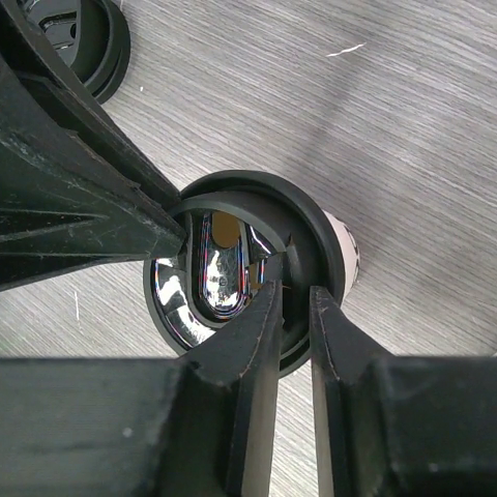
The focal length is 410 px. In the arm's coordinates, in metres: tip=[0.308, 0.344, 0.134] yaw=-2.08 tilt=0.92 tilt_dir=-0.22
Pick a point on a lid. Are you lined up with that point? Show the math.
Lid: at (316, 233)
Going straight down, the gripper lands at: (294, 296)
Offset right in the image: about 0.007 m
Offset up in the image: about 0.024 m
Image right, in the arm's axes = (cos(yaw), sin(yaw)) = (cos(-2.08), sin(-2.08)) = (-0.487, -0.873)
Image up, in the arm's axes = (-sin(yaw), cos(yaw)) = (0.873, -0.487)
Move = offset right * image right + offset up * image up = 0.007 * (-0.487, -0.873) + 0.024 * (0.873, -0.487) = (0.018, -0.018) m
Goal = tip + move = (0.308, 0.344) + (0.018, -0.018) = (0.326, 0.326) m
Length of the move = sqrt(0.018^2 + (-0.018)^2) = 0.025 m
Lined up (within 0.02 m)? 0.025 >= 0.02, so no
